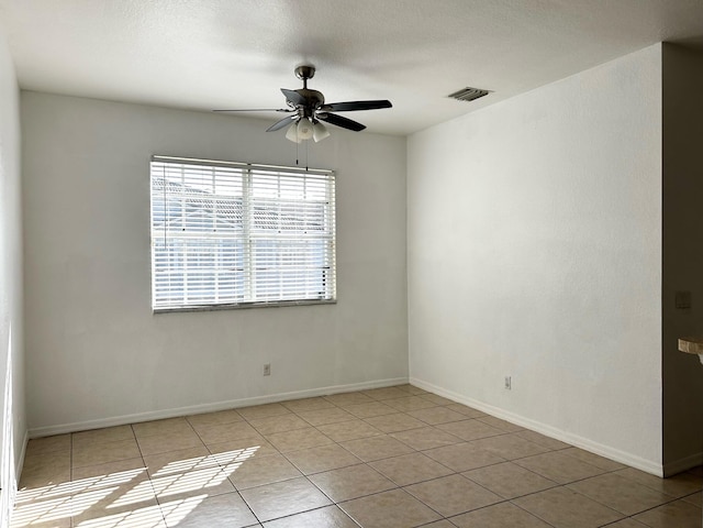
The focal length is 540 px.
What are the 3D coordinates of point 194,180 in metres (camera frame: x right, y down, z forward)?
(-1.38, -0.73, 4.76)

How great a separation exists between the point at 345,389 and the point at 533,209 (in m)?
2.58

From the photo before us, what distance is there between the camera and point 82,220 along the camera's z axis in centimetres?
434

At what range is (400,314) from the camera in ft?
19.0

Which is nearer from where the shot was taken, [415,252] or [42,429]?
[42,429]

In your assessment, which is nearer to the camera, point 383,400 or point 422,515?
point 422,515

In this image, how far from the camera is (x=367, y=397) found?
5.31 meters

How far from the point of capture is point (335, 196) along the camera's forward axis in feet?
17.8

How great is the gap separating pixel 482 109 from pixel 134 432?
3965 mm

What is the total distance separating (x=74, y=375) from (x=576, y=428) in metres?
3.86

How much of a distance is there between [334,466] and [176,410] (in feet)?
5.93

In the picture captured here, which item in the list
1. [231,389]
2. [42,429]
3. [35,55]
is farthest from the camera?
[231,389]

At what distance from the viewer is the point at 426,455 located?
12.2 ft

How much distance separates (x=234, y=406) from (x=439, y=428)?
187 cm

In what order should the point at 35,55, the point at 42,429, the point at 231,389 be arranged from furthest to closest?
1. the point at 231,389
2. the point at 42,429
3. the point at 35,55

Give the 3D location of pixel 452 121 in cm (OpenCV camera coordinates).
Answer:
(95, -135, 514)

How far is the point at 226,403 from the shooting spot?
193 inches

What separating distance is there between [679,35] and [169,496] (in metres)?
4.00

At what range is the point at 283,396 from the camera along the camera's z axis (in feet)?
17.0

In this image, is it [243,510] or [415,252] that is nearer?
[243,510]

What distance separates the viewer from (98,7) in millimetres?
2816

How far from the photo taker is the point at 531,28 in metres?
3.10

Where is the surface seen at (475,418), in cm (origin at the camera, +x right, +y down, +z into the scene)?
(105, 131, 458)
